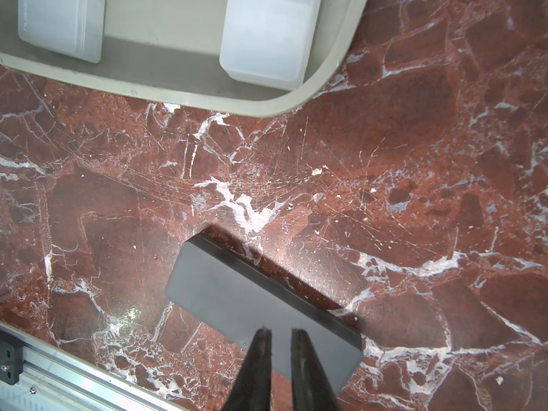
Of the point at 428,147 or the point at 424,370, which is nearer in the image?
the point at 428,147

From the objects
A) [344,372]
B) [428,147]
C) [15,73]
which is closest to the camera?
[428,147]

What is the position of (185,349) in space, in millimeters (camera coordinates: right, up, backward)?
(-107, -162, -282)

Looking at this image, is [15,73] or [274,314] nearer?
[274,314]

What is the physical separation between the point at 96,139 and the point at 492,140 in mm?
380

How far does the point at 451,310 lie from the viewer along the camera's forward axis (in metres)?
0.205

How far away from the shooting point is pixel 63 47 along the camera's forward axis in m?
0.219

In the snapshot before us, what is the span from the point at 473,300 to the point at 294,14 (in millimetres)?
267

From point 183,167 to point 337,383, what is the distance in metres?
0.248

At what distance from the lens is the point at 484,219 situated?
0.614 ft

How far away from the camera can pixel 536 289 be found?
187mm

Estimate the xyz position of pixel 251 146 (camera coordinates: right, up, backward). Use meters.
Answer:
(-0.021, 0.053, -0.223)

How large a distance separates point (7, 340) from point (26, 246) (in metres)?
0.145

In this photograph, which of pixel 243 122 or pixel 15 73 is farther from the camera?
pixel 15 73

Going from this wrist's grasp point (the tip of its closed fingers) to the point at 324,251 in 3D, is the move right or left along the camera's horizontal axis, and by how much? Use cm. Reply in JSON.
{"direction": "right", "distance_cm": 4.5}

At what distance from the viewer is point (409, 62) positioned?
0.182m

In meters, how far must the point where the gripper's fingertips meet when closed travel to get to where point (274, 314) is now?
0.130

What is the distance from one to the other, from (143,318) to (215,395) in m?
0.124

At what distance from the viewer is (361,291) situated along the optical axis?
22.1cm

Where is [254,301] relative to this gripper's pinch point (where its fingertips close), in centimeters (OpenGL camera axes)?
(-2.2, -3.4, -12.4)

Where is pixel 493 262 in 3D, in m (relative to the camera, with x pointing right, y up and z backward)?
(0.187, -0.045, -0.191)

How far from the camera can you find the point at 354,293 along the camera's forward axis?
22.3 centimetres

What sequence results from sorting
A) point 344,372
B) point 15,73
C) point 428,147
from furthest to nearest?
point 15,73, point 344,372, point 428,147

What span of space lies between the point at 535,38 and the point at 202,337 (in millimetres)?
392

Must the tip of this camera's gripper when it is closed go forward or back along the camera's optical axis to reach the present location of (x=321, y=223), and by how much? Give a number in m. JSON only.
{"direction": "forward", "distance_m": 0.125}

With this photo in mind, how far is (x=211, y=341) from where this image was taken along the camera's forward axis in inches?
10.68

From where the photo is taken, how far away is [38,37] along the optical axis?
0.223 m
